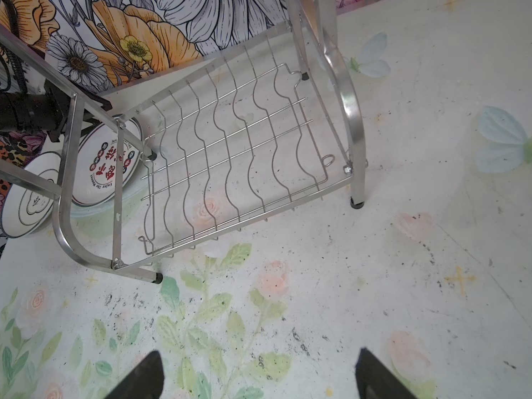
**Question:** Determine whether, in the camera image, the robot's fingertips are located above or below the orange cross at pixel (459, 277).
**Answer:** below

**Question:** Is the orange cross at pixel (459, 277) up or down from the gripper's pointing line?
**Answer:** down

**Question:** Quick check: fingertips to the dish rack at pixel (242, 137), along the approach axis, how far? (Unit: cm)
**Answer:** 34.7 cm

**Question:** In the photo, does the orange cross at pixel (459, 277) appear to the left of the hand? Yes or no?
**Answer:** no

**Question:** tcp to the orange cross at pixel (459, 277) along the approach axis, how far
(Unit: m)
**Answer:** 0.136 m

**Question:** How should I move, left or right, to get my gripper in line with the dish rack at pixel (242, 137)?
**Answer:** left

